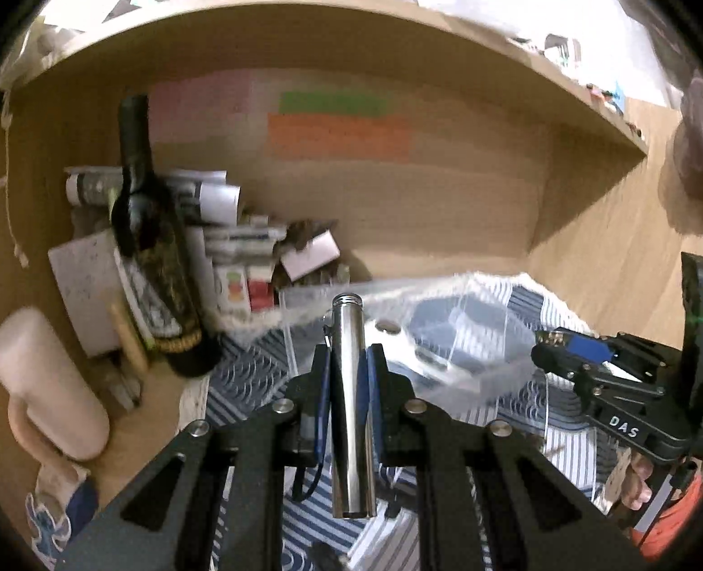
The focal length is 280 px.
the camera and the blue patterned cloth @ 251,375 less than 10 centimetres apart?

no

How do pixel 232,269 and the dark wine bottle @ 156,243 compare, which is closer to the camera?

The dark wine bottle @ 156,243 is in front.

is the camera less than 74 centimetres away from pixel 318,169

yes

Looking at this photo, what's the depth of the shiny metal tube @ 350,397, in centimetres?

The depth is 10.0 centimetres.

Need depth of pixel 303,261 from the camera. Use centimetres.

I'd say 34.6 centimetres.

